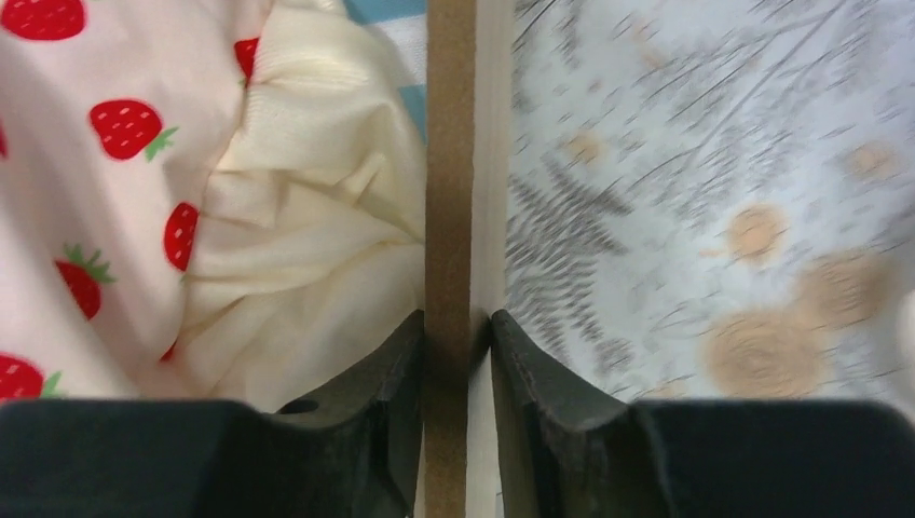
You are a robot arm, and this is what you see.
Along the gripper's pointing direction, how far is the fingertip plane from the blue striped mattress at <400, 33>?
about 15.6 cm
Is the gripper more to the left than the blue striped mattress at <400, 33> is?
no
